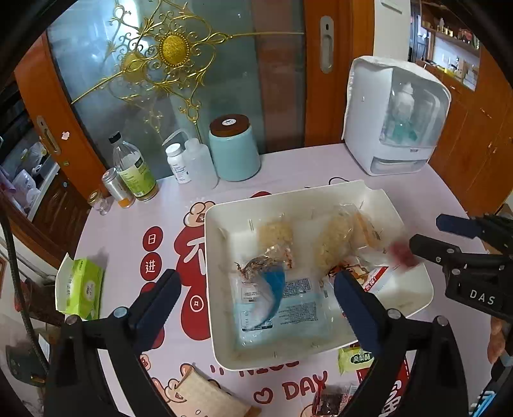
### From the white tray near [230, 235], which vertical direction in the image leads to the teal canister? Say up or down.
up

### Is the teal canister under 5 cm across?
nope

